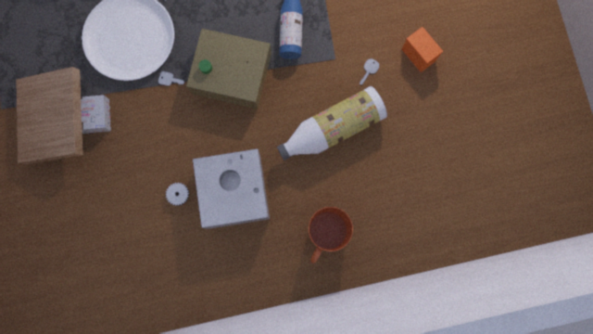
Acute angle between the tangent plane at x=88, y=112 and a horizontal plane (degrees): 0°
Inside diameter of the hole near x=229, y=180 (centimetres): 4 centimeters
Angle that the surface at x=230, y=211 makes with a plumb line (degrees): 90°
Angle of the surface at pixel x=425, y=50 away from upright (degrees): 89°
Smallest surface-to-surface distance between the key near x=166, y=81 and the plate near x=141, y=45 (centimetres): 1 centimeter
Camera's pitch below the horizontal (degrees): 81°
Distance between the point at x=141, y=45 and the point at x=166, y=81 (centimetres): 9 centimeters
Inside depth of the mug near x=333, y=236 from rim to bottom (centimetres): 8 centimeters
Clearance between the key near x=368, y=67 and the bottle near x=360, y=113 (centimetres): 3 centimeters
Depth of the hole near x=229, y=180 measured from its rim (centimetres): 3 centimeters
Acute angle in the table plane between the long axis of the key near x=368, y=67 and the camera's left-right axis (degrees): 58°
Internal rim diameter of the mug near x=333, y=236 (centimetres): 8 centimeters
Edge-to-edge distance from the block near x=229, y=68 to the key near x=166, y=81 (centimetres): 2 centimeters
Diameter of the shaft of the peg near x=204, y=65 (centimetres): 2 centimeters
